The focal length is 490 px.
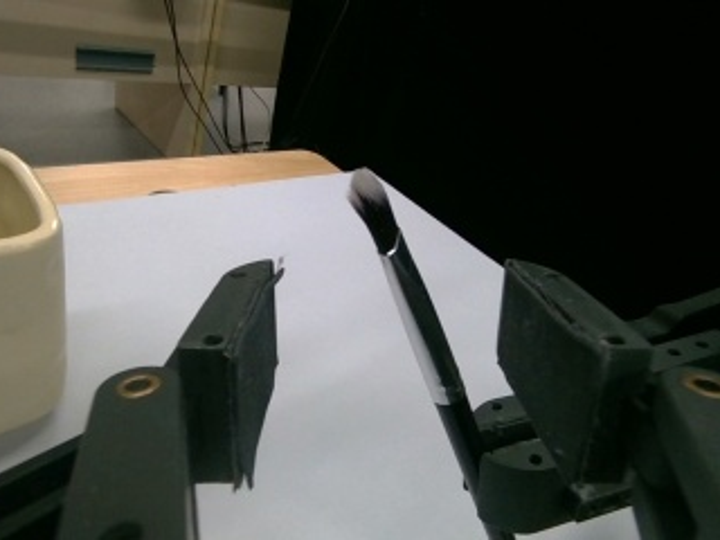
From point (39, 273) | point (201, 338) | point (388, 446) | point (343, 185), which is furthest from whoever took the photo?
point (343, 185)

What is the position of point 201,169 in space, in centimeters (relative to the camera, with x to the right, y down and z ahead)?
(-17.0, -10.7, 51.4)

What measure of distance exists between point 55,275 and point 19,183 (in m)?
0.048

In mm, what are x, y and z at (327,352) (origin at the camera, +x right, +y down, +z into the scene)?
(-22, 56, 329)

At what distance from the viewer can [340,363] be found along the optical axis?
12.81 inches

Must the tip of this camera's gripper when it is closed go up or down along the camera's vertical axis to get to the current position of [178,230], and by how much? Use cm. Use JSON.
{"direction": "up", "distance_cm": 3.8}

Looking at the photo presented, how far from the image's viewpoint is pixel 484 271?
498mm

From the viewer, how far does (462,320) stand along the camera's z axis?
1.360 ft

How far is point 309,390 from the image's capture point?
29.7 cm

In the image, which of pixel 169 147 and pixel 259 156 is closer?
pixel 259 156

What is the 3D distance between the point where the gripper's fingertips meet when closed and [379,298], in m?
0.289

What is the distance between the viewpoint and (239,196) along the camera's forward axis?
460mm

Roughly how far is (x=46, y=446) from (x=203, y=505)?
0.255ft

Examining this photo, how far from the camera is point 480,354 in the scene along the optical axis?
384mm

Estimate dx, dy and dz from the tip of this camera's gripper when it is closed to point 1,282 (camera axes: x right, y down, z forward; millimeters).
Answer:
(-132, -2, 52)

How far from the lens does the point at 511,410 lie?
0.421 ft

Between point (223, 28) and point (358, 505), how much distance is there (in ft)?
5.125

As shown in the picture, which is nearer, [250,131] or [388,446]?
[388,446]

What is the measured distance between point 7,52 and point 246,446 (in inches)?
57.60

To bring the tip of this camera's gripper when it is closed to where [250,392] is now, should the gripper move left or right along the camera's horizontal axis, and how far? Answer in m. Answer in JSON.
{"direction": "left", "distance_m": 0.023}

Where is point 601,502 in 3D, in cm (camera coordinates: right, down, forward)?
(5.8, 5.6, 11.9)

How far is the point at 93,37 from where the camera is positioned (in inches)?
48.96

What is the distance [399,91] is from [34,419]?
53.53 inches

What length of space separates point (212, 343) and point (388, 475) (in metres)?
0.223

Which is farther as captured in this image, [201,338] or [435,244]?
[435,244]

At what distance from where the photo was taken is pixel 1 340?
17.7cm

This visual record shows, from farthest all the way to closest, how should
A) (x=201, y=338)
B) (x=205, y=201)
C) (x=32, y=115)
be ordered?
(x=32, y=115), (x=205, y=201), (x=201, y=338)
